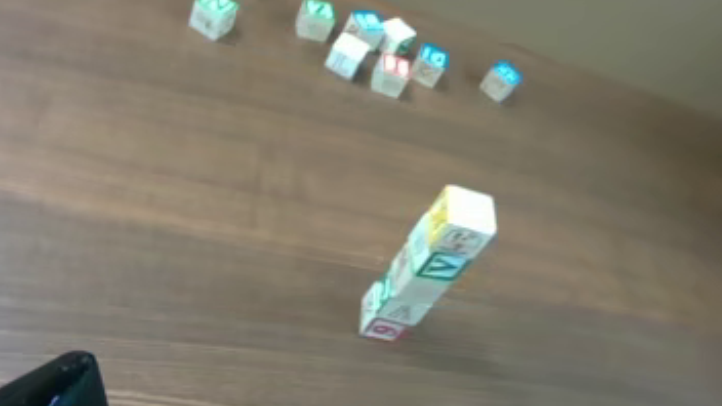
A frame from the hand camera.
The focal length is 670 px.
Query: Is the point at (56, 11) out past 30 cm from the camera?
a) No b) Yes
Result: b) Yes
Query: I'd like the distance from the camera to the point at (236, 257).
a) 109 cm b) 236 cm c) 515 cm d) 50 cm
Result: d) 50 cm
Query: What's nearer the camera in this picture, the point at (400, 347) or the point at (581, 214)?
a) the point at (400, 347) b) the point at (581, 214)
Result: a) the point at (400, 347)
